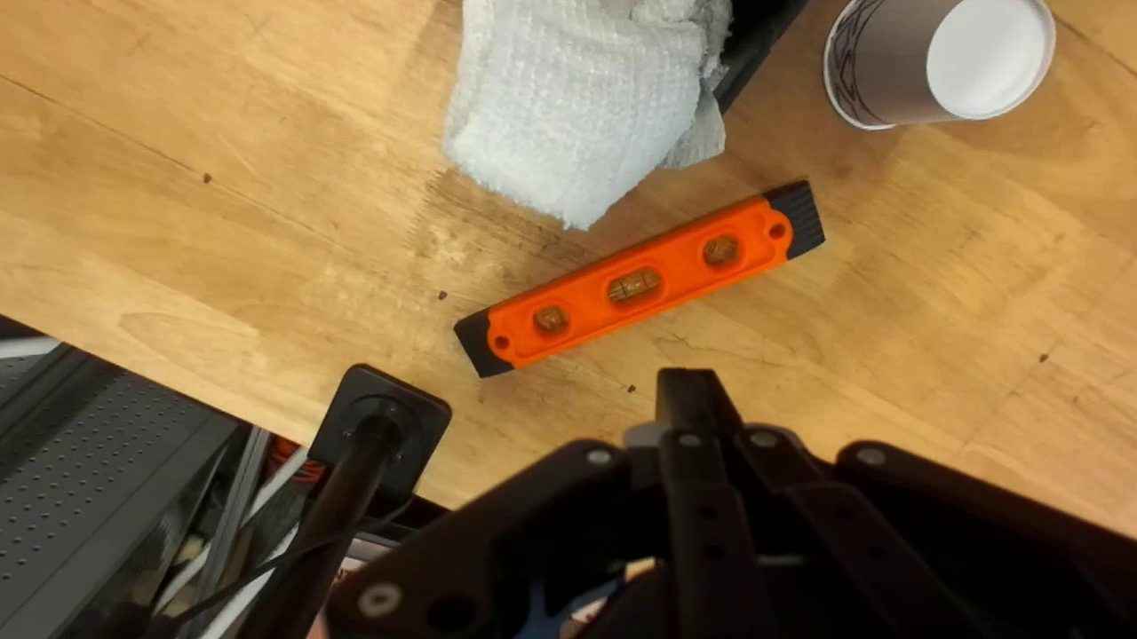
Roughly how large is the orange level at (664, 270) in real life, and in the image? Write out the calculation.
Physical span: about 22.8 cm
Edges: (465, 349), (817, 211)
Apparent span = sqrt((817 - 465)^2 + (349 - 211)^2) = 378 px
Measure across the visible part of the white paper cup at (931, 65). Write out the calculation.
Physical span: about 10.8 cm
Edges: (823, 65), (1049, 65)
Apparent span = 1049 - 823 = 226 px
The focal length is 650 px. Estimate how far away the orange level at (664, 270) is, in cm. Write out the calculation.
Depth = focal length * physical span / apparent span = 650 * 22.8 / 378 = 39.2 cm
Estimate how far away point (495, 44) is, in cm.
17.9
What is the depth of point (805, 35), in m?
0.35
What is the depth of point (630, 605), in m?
0.09
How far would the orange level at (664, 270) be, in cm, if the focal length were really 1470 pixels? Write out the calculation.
Depth = focal length * physical span / apparent span = 1470 * 22.8 / 378 = 88.7 cm
